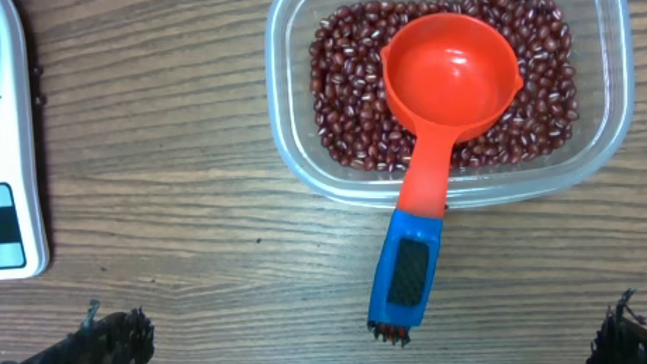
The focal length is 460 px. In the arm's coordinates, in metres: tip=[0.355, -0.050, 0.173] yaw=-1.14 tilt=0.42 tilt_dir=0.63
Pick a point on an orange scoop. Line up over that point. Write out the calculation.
Orange scoop: at (449, 68)
Where the gripper would land: (397, 254)
Error right in the image ≈ 0.023 m
Error up in the image ≈ 0.085 m
Image right, in the arm's axes = (cos(yaw), sin(yaw)) = (cos(-1.14), sin(-1.14)) = (0.418, -0.909)
Image up, in the arm's axes = (-sin(yaw), cos(yaw)) = (0.909, 0.418)
Move = error right × image right + error up × image up = 0.023 × (0.418, -0.909) + 0.085 × (0.909, 0.418) = (0.087, 0.015) m
Target = tip + move = (0.355, -0.050) + (0.087, 0.015) = (0.442, -0.035) m
Length of the move = √(0.087² + 0.015²) = 0.088 m
Lined up before the move (within 0.02 m)? 0.088 ≥ 0.02, so no
